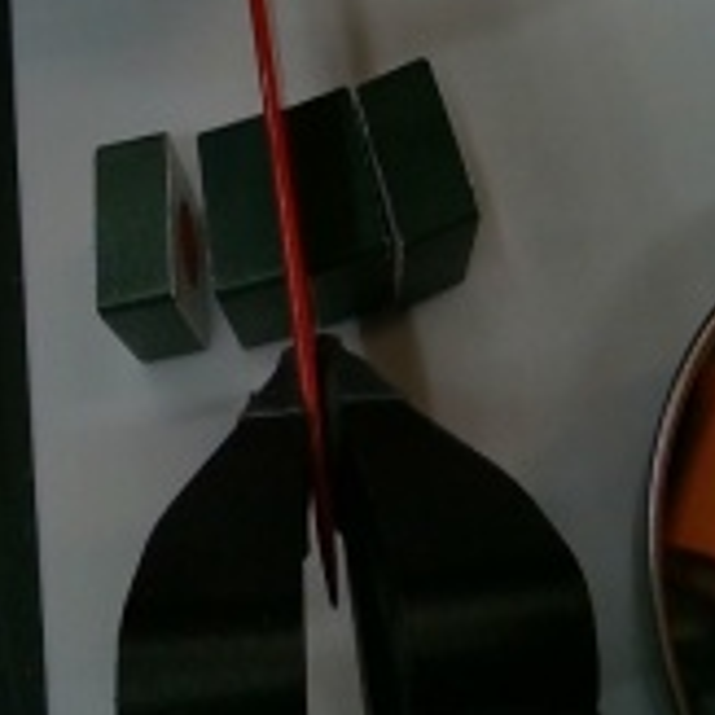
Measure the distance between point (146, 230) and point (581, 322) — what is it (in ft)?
0.386

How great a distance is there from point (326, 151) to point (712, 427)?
10.0cm

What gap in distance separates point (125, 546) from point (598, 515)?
0.127 metres

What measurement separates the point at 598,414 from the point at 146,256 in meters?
0.122

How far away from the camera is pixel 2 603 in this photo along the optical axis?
185mm

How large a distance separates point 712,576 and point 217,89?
0.163m

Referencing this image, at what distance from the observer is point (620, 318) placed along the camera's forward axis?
194 millimetres

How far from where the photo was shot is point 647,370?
0.192 meters

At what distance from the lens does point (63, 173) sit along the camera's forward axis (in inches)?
7.99

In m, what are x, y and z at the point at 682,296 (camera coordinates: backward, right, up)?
(-0.195, 0.088, 0.013)

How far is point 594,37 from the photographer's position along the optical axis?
8.15 inches

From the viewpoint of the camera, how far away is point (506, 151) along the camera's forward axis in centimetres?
20.2

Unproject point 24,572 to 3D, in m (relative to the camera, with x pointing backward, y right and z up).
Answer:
(-0.187, -0.093, -0.045)

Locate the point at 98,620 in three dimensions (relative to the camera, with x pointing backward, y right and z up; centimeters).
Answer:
(-18.4, -7.1, -5.4)

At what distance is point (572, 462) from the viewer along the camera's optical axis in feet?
0.618

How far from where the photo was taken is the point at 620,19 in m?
0.208

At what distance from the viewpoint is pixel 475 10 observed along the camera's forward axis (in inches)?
8.22

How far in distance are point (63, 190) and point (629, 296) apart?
167mm
